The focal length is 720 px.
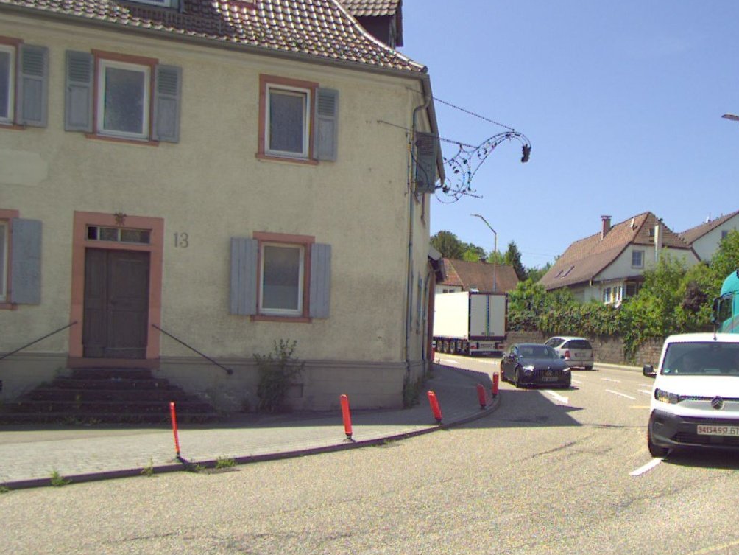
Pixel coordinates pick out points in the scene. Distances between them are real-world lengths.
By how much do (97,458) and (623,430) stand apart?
8.95 meters

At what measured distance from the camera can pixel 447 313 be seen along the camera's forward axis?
48.3 m

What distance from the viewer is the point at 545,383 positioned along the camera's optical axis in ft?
77.7

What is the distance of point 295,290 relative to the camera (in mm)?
15334

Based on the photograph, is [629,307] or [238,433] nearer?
[238,433]

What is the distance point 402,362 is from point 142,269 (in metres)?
5.94

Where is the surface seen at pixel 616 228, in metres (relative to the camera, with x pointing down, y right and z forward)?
(-3.64, 19.64, 57.68)

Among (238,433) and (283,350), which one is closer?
(238,433)

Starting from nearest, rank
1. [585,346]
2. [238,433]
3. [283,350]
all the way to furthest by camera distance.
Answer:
[238,433] → [283,350] → [585,346]

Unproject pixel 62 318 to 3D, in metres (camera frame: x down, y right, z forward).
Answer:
(0.74, -5.75, 13.75)

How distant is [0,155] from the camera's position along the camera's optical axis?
13.6m

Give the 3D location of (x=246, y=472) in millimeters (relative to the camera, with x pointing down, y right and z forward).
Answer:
(2235, -1460, 8529)

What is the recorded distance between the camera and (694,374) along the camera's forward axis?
33.3 feet

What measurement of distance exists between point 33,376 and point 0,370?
21.7 inches

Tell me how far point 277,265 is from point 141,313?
286cm

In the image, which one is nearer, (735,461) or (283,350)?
(735,461)

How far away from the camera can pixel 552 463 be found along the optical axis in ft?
30.4

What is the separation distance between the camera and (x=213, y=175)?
14821 millimetres

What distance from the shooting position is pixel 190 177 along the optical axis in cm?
1464

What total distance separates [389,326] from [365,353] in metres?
0.77

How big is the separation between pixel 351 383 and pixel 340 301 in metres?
1.69

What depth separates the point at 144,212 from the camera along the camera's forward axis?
14.3 m

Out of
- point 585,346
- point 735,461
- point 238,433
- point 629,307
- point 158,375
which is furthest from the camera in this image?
point 629,307
